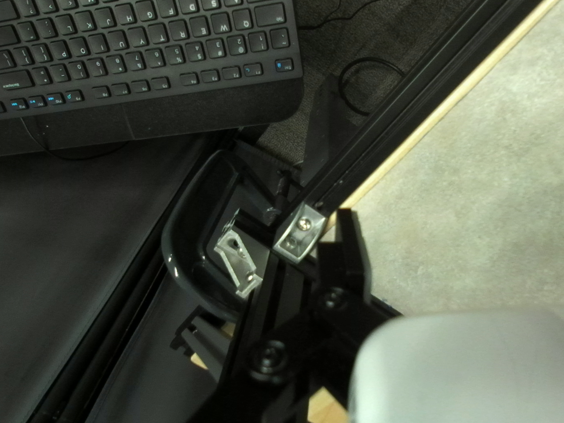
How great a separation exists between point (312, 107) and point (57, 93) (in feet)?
2.591

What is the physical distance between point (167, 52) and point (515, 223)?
313 mm

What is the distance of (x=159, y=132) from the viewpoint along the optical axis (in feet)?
1.436

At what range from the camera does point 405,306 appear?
0.294m

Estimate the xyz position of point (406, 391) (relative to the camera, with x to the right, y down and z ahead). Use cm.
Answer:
(2.0, 2.9, 6.7)

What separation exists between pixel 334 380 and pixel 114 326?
1.795ft

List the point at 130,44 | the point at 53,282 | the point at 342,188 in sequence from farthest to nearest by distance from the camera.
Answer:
the point at 53,282 → the point at 130,44 → the point at 342,188

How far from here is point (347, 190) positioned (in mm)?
254

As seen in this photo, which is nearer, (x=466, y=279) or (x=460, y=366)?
(x=460, y=366)

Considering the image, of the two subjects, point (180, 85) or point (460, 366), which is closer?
point (460, 366)

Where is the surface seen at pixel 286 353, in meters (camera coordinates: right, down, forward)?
(0.001, 0.033, 0.097)

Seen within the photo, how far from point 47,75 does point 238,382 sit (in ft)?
1.340

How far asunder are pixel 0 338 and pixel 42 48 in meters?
0.348

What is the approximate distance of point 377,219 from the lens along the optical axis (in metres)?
0.258

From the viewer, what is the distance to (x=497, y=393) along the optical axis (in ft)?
0.210

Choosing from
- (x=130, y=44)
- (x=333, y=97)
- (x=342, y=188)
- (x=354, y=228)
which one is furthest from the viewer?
(x=333, y=97)

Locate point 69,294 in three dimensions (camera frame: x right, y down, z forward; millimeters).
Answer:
(-296, 116, 597)

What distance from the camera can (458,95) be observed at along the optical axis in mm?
213

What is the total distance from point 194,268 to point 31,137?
0.970 ft

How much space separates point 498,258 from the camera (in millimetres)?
263

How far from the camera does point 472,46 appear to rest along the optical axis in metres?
0.202

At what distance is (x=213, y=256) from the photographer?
29.4cm

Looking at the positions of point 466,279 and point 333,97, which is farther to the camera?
point 333,97
